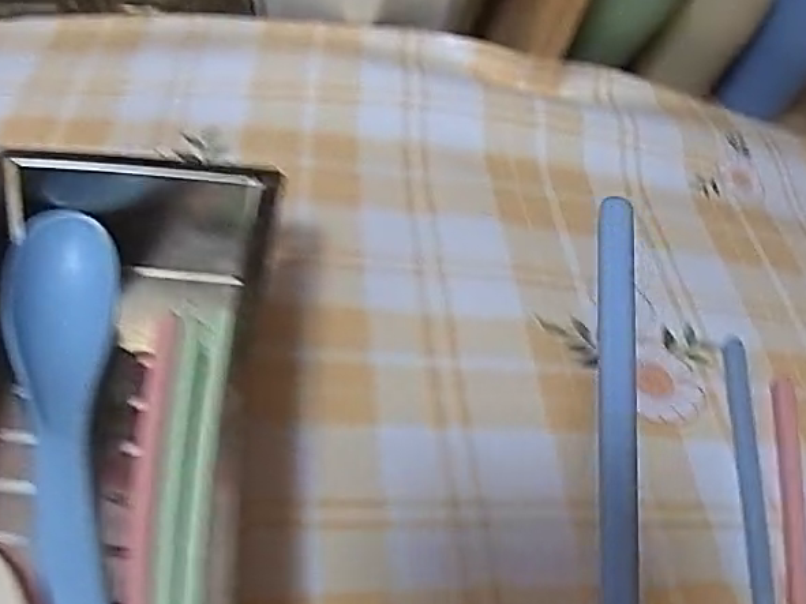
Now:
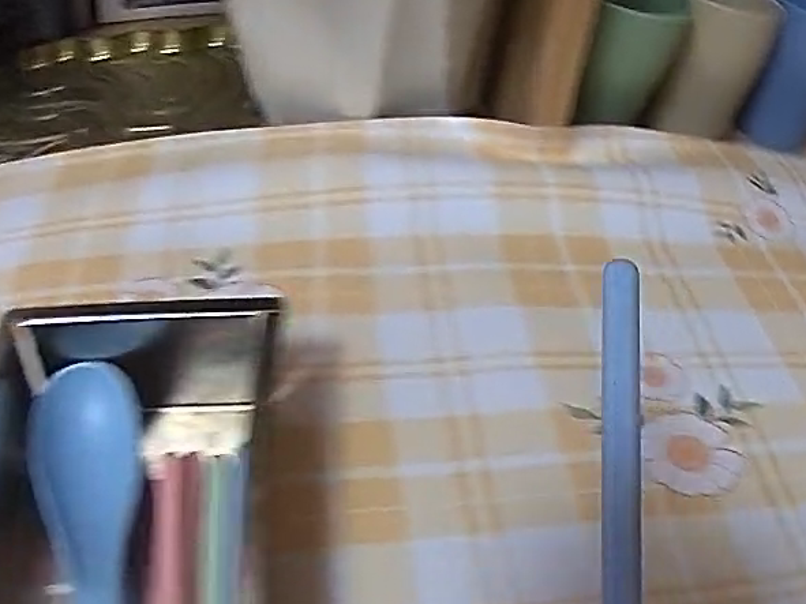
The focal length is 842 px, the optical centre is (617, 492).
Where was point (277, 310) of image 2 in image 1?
[276, 185]
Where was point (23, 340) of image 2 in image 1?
[11, 181]
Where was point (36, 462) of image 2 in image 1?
[6, 308]
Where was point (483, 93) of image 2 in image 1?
[480, 17]
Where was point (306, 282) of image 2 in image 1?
[293, 170]
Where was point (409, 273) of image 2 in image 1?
[395, 176]
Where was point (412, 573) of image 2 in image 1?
[379, 458]
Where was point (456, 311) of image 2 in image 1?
[438, 217]
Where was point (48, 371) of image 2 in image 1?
[28, 219]
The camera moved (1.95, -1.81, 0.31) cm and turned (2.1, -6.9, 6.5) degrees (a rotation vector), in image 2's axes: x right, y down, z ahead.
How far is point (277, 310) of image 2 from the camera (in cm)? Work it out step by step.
In image 1: (276, 185)
Lens distortion: too large to triangulate
Depth by eye ≈ 23.1 cm
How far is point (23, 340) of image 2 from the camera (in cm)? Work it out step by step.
In image 1: (11, 181)
Lens distortion: too large to triangulate
Depth by eye ≈ 21.0 cm
